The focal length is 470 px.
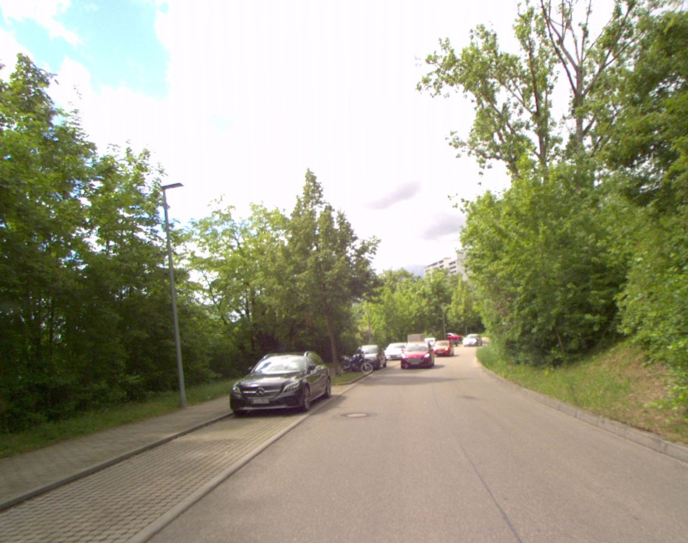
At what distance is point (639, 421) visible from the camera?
277 inches

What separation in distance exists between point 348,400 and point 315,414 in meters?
3.10

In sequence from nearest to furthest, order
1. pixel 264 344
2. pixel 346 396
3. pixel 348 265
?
pixel 346 396 < pixel 348 265 < pixel 264 344

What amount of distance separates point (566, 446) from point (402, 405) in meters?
6.09

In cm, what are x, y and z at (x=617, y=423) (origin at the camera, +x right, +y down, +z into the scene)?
(467, 255, 726)

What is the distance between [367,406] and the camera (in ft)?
41.2

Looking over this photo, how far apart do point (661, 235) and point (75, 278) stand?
11893mm

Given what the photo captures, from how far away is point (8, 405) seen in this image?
10521mm

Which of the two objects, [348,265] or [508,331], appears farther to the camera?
[348,265]

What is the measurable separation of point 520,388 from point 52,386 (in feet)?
39.9

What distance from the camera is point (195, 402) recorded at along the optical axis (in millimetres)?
14048

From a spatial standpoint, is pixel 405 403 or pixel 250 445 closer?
pixel 250 445

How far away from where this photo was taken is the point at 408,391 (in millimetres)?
15975

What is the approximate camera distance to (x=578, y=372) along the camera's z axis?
1272 centimetres

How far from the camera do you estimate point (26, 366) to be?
35.7 feet

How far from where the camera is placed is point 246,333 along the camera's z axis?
25228 millimetres

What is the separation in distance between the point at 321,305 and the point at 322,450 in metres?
15.3

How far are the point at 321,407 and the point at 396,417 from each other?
2697 mm

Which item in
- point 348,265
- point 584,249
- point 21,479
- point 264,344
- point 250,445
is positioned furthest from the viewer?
point 264,344

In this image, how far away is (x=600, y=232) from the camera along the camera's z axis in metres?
13.1

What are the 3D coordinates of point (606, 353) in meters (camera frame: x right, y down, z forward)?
(7.58, 2.32, 12.65)

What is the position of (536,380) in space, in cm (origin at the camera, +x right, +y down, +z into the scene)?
(616, 342, 1402)

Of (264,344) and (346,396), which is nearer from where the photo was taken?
(346,396)
